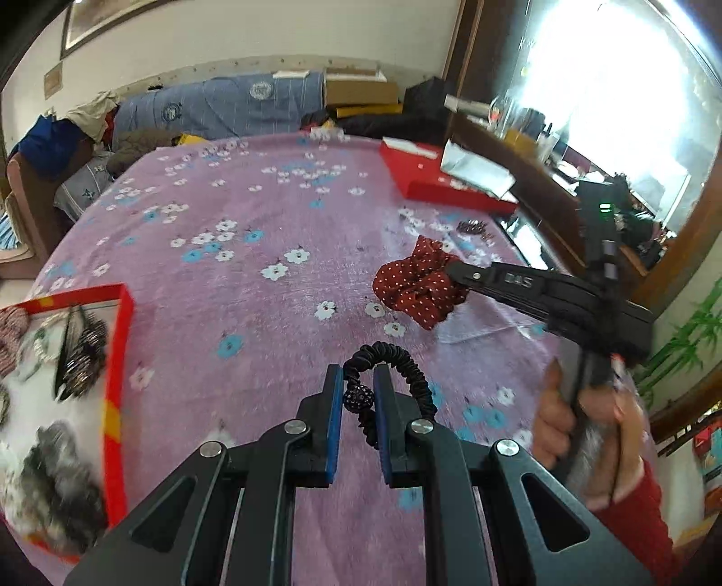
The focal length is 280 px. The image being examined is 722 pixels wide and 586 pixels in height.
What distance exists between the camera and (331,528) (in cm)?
13.7

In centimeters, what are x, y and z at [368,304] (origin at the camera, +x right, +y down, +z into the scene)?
(0.9, 0.4, 27.0)

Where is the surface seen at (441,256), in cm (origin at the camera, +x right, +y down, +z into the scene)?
(7.6, -4.2, 24.7)

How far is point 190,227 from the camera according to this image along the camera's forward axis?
309 mm

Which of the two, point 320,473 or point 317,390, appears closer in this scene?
point 320,473

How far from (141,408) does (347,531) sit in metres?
0.18

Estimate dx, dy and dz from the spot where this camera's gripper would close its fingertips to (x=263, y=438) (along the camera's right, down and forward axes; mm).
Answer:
(-29, 7, -57)

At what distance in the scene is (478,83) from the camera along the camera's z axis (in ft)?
3.07

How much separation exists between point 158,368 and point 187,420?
5.7 cm

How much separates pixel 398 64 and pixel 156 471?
2.00 metres

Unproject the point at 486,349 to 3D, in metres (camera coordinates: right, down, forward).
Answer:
(0.128, 0.048, 0.256)

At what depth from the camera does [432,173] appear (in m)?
0.44

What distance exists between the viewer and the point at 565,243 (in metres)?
0.52

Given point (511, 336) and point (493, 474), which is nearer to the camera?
point (493, 474)

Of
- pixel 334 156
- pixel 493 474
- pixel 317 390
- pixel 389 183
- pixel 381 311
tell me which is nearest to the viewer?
pixel 493 474

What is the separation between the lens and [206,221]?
0.32 m

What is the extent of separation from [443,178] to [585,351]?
395 mm

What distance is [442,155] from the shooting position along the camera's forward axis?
53.1 cm

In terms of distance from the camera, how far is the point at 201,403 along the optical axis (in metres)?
0.18

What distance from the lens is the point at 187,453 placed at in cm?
15.0

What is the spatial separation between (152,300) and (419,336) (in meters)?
0.27

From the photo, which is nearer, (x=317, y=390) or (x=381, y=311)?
(x=317, y=390)

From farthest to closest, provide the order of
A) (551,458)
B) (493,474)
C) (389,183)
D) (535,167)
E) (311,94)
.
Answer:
(311,94), (535,167), (389,183), (551,458), (493,474)

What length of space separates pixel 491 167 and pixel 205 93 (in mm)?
1581

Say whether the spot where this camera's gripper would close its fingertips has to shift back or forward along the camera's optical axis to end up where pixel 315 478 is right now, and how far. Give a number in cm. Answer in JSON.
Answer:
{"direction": "back", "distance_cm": 6.5}

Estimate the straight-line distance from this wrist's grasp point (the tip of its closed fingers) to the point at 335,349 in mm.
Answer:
104

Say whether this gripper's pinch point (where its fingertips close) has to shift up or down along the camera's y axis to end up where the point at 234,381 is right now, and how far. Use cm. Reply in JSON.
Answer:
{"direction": "down", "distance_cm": 2.8}
